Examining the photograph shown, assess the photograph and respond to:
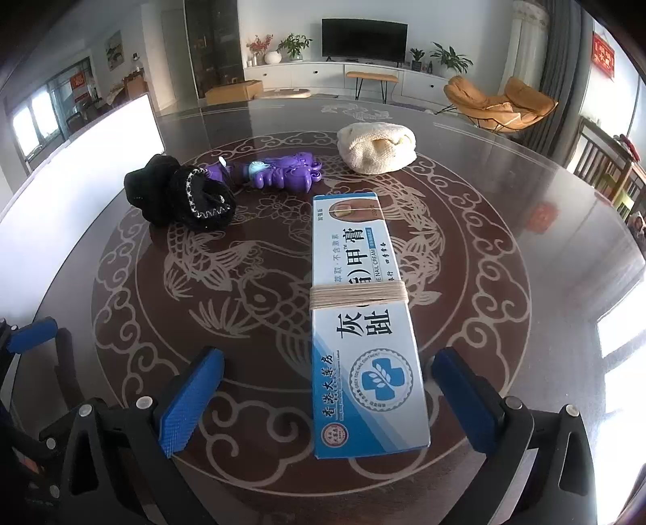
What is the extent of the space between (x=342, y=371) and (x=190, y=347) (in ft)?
0.253

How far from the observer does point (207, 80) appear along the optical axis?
210.4cm

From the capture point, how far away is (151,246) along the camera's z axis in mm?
148

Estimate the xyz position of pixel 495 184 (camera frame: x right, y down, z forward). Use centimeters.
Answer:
(17.5, -9.5, 20.2)

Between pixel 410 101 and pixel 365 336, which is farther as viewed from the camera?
pixel 410 101

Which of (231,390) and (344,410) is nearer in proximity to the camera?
(344,410)

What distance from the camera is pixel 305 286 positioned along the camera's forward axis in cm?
12.8

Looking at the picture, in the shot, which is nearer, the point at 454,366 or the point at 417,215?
the point at 454,366

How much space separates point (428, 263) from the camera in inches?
5.44

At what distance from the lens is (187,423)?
65 mm

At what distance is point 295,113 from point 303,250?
0.278 metres

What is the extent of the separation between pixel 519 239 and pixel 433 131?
20.6 cm

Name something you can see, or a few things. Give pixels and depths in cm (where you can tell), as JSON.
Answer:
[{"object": "TV", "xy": [363, 38]}, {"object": "dark patterned table", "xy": [504, 226], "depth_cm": 16.3}, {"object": "purple toy", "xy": [282, 175], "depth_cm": 16.6}, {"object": "orange lounge chair", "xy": [500, 102]}]

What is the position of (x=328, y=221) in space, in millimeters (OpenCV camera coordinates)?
(1, -29, 132)

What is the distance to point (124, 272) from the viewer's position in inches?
5.26

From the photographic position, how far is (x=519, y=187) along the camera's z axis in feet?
0.671

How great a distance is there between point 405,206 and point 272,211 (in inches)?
3.76

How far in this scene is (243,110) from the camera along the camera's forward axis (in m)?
0.342
